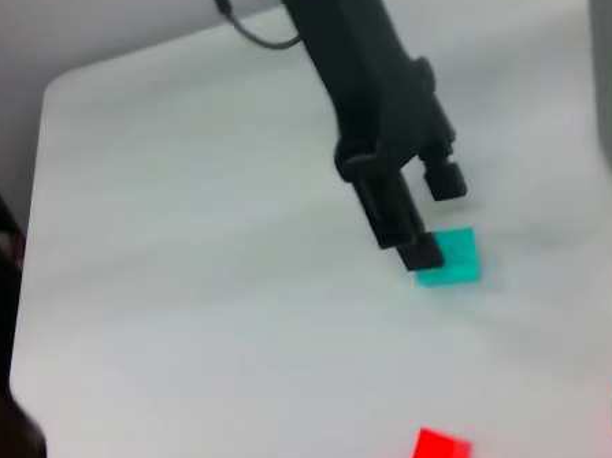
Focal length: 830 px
Need the camera-distance difference: the spot at 544,179 minus the spot at 341,88. Report lengths in mm. Tell me briefly.

106 mm farther.

Distance from camera to the teal block seen at 452,257: does it exceed 300 mm? Write 1 for yes and 0 for no.

1

the spot at 49,114 vs the spot at 442,182, which is further away
Tell me briefly.

Probably the spot at 49,114.

How far does the spot at 88,308 lie from the point of view of this shot in mm? Tell me briefly.

Maybe 484 mm.

What's the range from the camera to the spot at 359,435 in mm? Tell me briefly.

371 mm, roughly.

depth of the spot at 390,341
Report lengths in mm. Tell me briefly.

The spot at 390,341 sits about 409 mm away.

Taking depth into account, what's the distance between the spot at 390,341 and the teal block seen at 452,257 in mm? Tell me briefly.

Around 55 mm, point to point.

Distance, the spot at 359,435 to the spot at 544,179 in mm? Tell me briefly.

Estimated: 192 mm.

